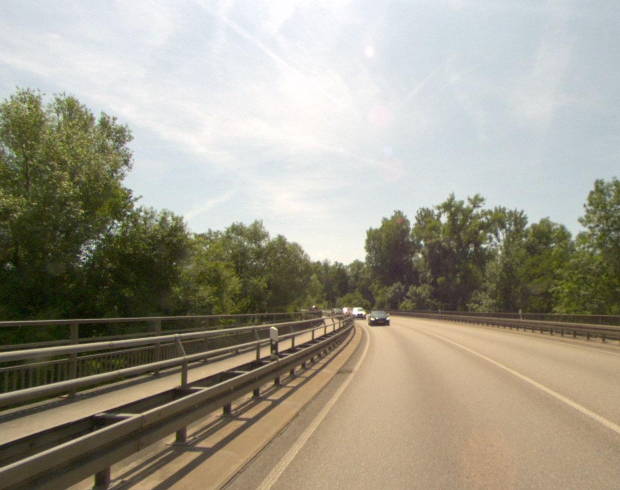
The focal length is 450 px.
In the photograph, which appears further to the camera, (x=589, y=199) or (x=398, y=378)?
(x=589, y=199)

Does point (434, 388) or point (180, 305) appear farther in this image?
point (180, 305)

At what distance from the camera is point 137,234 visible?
22.5 metres

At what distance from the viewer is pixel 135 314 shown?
2153 centimetres

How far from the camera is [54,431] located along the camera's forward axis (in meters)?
6.42

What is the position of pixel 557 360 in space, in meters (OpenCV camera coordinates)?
(7.37, 3.35, 11.99)

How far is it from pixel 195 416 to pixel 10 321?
1808cm

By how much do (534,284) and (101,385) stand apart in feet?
188

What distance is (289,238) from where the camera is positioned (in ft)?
197

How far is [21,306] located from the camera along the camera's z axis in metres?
21.3

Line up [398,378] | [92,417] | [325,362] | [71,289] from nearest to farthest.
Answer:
[92,417]
[398,378]
[325,362]
[71,289]

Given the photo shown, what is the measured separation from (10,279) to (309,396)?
641 inches

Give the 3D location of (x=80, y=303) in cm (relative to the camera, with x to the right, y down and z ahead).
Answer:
(-1032, 299, 2446)

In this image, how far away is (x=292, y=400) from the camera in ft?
26.9

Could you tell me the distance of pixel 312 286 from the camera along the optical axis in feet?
212

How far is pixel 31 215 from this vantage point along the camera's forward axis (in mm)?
19809

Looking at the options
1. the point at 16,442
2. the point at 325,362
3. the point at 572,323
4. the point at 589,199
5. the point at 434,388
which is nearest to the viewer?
the point at 16,442

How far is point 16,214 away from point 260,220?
146ft

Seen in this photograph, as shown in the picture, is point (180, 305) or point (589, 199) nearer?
point (180, 305)

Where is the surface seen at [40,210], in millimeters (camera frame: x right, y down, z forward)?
(-9544, -1034, 20170)

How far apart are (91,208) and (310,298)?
147ft

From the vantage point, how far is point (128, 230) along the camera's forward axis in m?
22.2

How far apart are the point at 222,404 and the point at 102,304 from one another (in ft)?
55.1
